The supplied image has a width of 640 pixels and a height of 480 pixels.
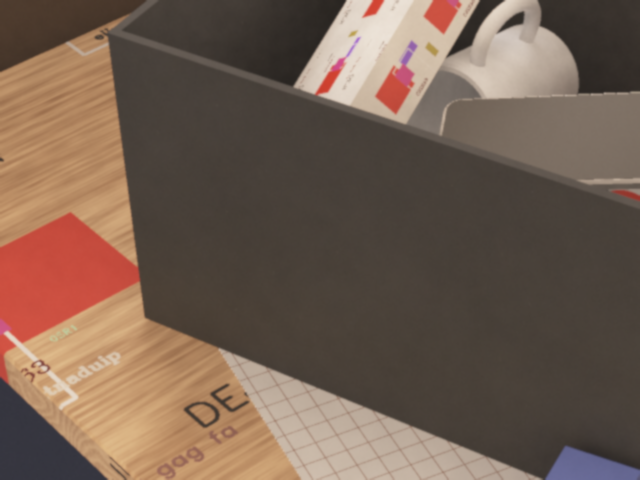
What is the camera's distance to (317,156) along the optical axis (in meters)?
1.119

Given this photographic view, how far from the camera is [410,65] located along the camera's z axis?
3.849 feet

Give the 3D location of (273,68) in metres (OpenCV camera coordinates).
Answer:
(-0.031, -0.114, 1.326)

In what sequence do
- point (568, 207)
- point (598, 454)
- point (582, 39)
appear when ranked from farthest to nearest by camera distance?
point (582, 39) → point (598, 454) → point (568, 207)

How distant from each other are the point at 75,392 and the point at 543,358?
1.016 ft

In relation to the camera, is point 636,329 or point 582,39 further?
point 582,39

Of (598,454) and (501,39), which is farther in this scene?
(501,39)

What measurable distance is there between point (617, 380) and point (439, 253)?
12.0cm

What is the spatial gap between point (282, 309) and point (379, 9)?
0.191 metres

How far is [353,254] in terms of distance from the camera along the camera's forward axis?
1.148 meters

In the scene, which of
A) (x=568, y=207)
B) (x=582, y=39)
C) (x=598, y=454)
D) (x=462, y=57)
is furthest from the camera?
(x=582, y=39)

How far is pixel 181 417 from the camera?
122.4 centimetres

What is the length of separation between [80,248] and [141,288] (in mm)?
94

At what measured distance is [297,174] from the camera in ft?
3.728

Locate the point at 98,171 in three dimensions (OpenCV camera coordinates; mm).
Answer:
(-158, -49, 1424)

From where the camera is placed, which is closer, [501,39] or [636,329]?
[636,329]

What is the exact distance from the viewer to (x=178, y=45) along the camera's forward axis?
3.993 feet

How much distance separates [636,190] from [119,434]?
0.370 meters

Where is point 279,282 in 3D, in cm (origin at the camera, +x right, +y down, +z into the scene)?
(-2.4, 2.6, 120.0)

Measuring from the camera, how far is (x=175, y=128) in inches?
46.16

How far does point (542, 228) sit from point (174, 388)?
299 millimetres

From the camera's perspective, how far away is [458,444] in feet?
3.913

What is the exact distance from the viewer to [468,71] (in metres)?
1.188
